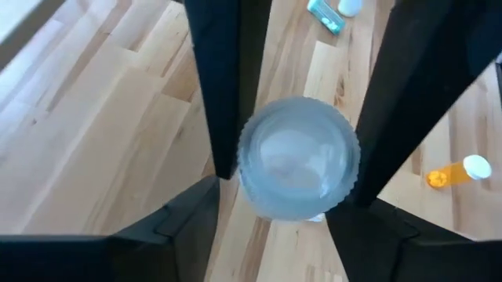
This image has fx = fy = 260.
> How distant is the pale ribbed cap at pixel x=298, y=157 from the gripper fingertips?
Looks like 3.9 cm.
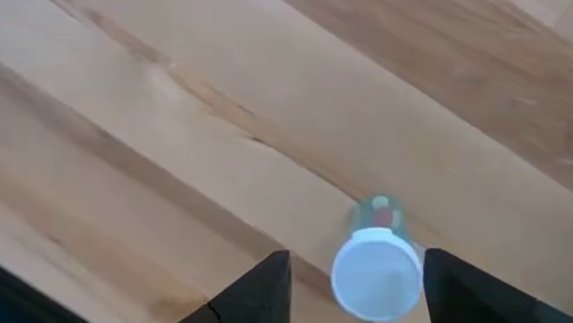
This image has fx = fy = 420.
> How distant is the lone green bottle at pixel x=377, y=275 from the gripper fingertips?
Looks like 1.2 cm.
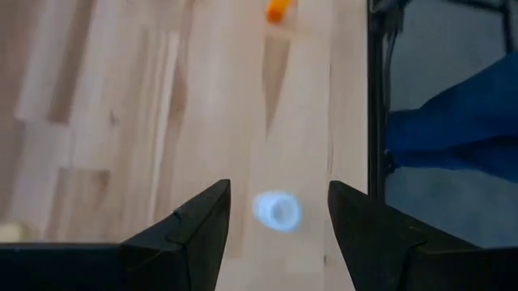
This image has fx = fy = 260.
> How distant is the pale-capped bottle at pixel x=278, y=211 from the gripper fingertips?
Looks like 18.1 cm.
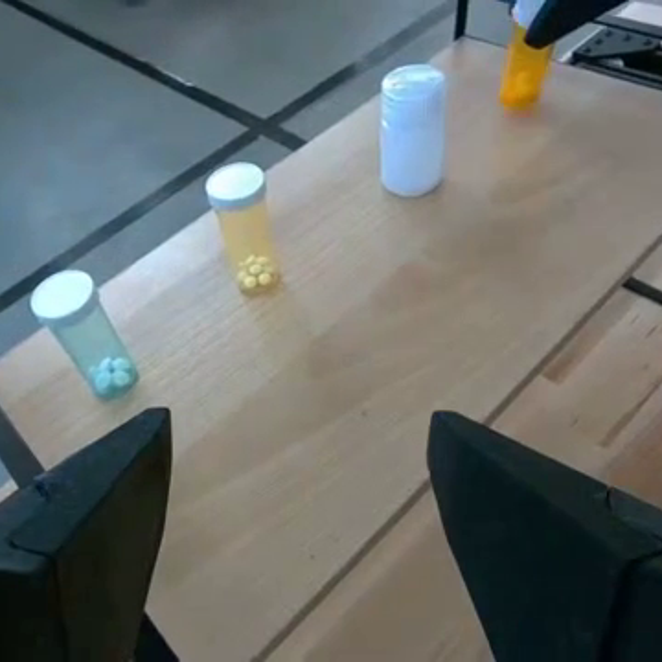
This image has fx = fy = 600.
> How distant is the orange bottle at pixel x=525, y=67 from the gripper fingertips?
Looks like 32.7 cm.
